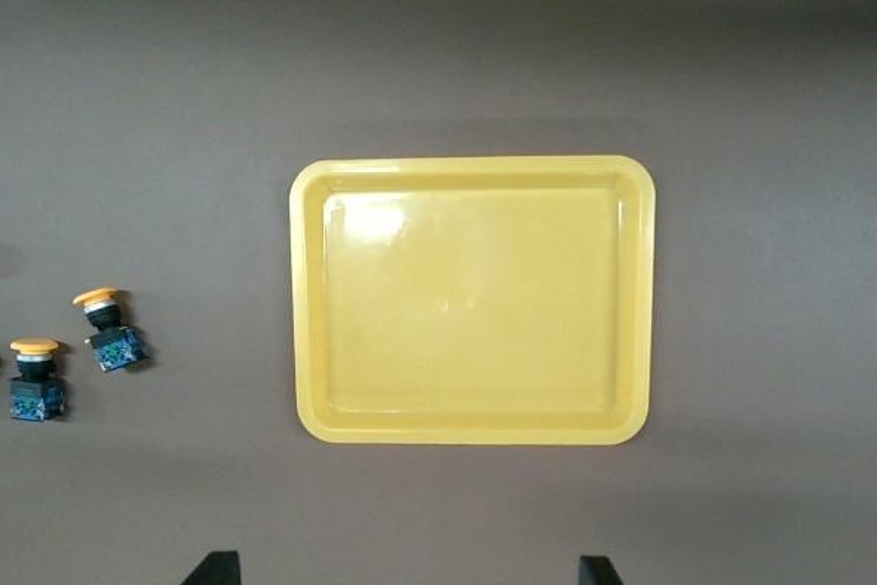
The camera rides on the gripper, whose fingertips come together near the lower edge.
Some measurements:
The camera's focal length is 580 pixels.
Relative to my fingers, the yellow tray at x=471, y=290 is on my right.
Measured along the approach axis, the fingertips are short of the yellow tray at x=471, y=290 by 41 centimeters.
